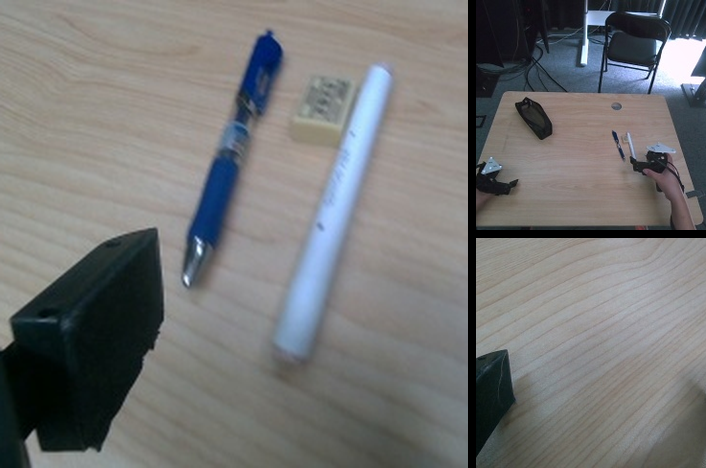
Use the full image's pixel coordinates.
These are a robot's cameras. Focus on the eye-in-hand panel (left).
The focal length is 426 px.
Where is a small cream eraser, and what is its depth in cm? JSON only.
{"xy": [322, 96], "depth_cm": 18.5}
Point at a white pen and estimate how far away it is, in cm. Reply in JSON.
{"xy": [334, 205], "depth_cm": 15.5}
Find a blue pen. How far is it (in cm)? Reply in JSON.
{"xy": [233, 152], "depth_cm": 17.3}
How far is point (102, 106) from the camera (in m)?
0.207
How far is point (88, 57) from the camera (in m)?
0.229
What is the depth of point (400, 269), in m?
0.153
